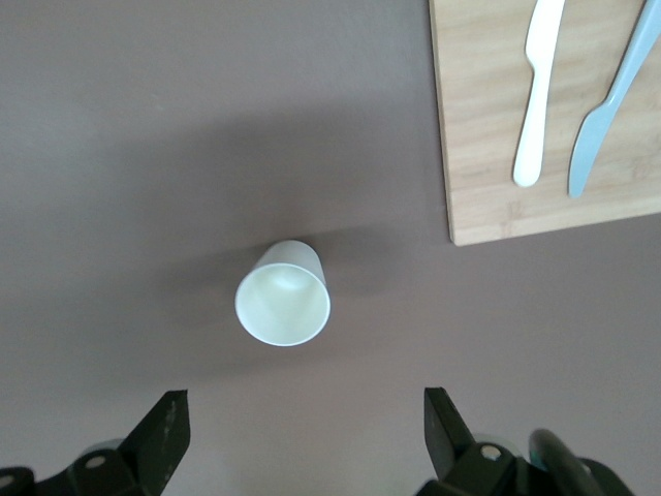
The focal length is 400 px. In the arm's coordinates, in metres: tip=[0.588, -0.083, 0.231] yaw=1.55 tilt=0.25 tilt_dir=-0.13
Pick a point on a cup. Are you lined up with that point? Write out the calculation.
Cup: at (283, 300)
Where the gripper would land: (324, 225)
Gap right in the image ≈ -0.040 m
Gap up in the image ≈ -0.067 m
Image right, in the arm's axes = (cos(yaw), sin(yaw)) = (cos(1.55), sin(1.55)) = (0.021, 1.000)
Image up, in the arm's axes = (-sin(yaw), cos(yaw)) = (-1.000, 0.021)
Move = gap right × image right + gap up × image up = -0.040 × (0.021, 1.000) + (-0.067) × (-1.000, 0.021) = (0.066, -0.041) m
Target = tip + move = (0.588, -0.083) + (0.066, -0.041) = (0.654, -0.124) m
Distance to move = √(0.066² + (-0.041)²) = 0.078 m
Lined up (within 0.02 m)? 0.078 ≥ 0.02, so no
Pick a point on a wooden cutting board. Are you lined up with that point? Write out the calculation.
Wooden cutting board: at (482, 69)
Where the gripper would land: (324, 225)
Gap right in the image ≈ 0.130 m
Gap up in the image ≈ 0.134 m
Image right, in the arm's axes = (cos(yaw), sin(yaw)) = (cos(1.55), sin(1.55)) = (0.021, 1.000)
Image up, in the arm's axes = (-sin(yaw), cos(yaw)) = (-1.000, 0.021)
Move = gap right × image right + gap up × image up = 0.130 × (0.021, 1.000) + 0.134 × (-1.000, 0.021) = (-0.131, 0.133) m
Target = tip + move = (0.588, -0.083) + (-0.131, 0.133) = (0.457, 0.050) m
Distance to move = √((-0.131)² + 0.133²) = 0.187 m
Lined up (within 0.02 m)? 0.187 ≥ 0.02, so no
